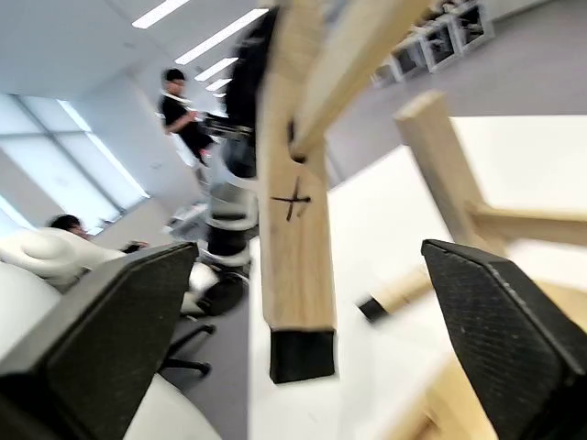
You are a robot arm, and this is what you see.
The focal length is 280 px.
sensor-to-point at <279, 76> distance: 159 millimetres
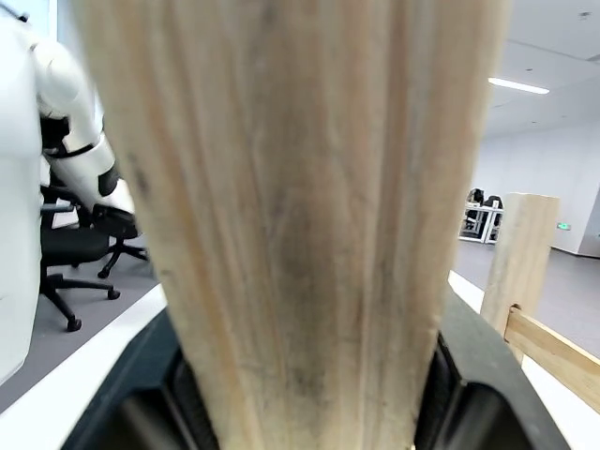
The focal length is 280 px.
sensor-to-point at <384, 403> distance: 64 millimetres
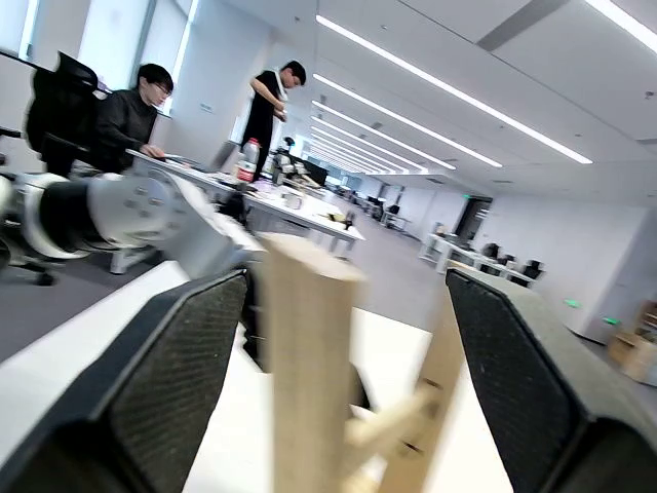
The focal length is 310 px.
sensor-to-point at <130, 210> distance: 247 millimetres
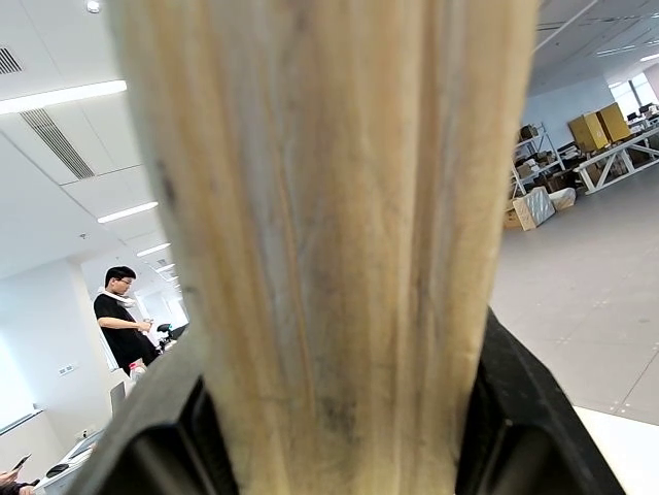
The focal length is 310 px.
sensor-to-point at <309, 457> distance: 66 millimetres
